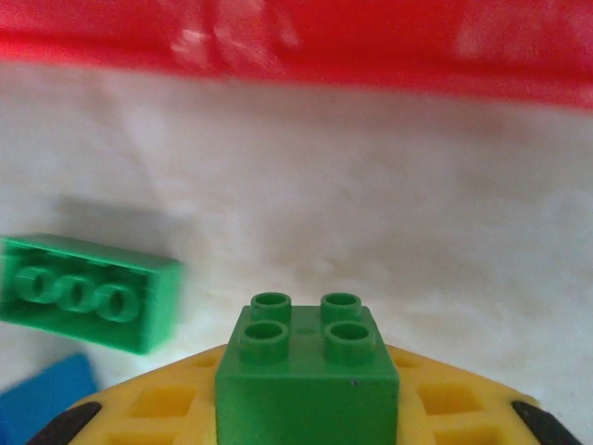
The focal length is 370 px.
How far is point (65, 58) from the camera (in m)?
0.119
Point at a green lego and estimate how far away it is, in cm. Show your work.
Position in the image: (308, 375)
Edges: (218, 368), (395, 368)
Span in pixels = 395 − 218 = 177 px
True span ≈ 2.8 cm
Depth = focal length × true span / span in pixels = 370 × 2.8 / 177 = 5.9 cm
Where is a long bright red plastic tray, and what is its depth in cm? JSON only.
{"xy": [525, 50], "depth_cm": 9.0}
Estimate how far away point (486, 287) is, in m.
0.129
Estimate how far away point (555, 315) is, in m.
0.126
